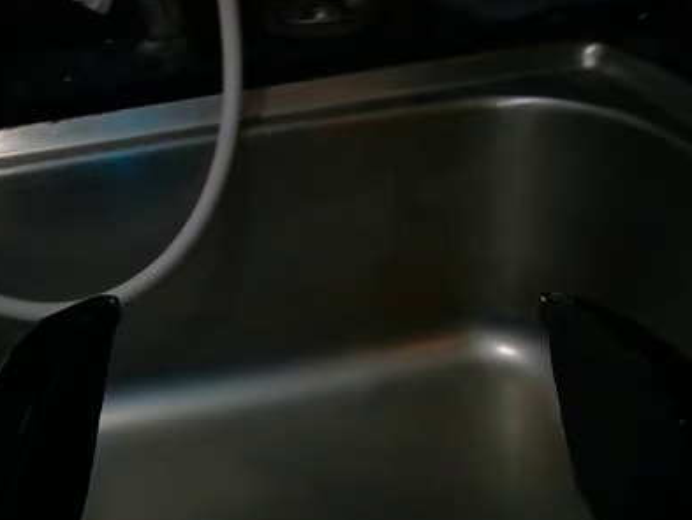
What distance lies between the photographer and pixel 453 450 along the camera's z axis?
1.559 ft

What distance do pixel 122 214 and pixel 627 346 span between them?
1.256 feet

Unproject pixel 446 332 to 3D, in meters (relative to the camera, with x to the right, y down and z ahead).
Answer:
(0.068, 0.050, 0.515)

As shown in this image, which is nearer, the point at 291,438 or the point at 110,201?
the point at 110,201

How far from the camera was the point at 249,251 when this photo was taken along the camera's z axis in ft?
1.503

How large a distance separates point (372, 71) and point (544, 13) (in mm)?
118

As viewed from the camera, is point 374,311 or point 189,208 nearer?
point 189,208

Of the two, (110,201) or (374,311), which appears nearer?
(110,201)

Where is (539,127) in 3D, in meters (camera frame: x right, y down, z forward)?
(0.113, -0.079, 0.433)

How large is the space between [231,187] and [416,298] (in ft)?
0.502

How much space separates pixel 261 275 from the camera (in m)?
0.470

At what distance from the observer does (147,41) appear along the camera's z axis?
443mm

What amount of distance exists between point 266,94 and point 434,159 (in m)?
0.111

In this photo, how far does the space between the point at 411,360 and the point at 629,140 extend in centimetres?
21.0

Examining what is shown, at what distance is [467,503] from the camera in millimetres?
448

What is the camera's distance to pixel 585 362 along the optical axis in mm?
101

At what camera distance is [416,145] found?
1.458 feet

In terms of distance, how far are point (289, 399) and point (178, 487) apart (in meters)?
0.096

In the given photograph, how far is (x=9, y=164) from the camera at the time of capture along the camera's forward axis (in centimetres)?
40.6

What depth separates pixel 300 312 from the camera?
493mm

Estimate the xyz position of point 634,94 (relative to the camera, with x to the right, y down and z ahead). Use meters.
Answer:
(0.162, -0.094, 0.417)
